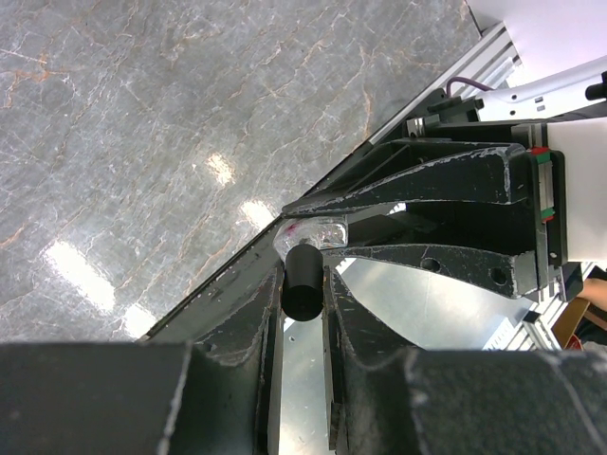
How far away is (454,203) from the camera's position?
19.3 cm

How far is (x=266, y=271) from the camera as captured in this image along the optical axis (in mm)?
528

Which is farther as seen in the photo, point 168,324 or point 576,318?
point 576,318

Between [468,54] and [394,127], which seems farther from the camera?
[468,54]

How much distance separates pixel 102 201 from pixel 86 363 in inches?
18.27

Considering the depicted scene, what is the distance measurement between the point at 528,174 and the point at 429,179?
39mm

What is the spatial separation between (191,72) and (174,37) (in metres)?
0.04

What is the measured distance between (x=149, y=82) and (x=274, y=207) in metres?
0.22

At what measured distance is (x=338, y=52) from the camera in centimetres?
55.5

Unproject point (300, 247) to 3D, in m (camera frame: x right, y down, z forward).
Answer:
(-0.003, 0.007, 0.149)

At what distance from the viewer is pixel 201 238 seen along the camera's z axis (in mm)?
489

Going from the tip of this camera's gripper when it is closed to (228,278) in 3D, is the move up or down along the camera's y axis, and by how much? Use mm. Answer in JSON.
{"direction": "down", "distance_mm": 48}

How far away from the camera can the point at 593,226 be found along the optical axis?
5.63 inches

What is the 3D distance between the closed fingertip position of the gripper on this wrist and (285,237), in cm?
5.3

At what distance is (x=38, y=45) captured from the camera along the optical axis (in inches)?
15.82

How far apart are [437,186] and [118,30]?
17.46 inches

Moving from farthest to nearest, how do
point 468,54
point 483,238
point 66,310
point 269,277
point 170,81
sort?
1. point 468,54
2. point 170,81
3. point 66,310
4. point 483,238
5. point 269,277

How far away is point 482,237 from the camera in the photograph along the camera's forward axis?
174mm

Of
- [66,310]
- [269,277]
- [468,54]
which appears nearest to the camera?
[269,277]

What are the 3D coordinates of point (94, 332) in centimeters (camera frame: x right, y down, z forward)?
(-25.8, 12.4, 44.2)

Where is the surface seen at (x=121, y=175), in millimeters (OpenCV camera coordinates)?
(-225, -64, 444)

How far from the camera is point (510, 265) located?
0.15m

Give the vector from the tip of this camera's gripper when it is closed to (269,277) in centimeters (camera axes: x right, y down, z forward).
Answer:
(-1.2, -0.1, -1.5)

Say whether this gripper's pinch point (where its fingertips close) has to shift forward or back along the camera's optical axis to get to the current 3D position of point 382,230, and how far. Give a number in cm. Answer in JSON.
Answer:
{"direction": "forward", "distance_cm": 5.9}

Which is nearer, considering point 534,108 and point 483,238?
point 483,238

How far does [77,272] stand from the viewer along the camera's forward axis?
431mm

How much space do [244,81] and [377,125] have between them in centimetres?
21.9
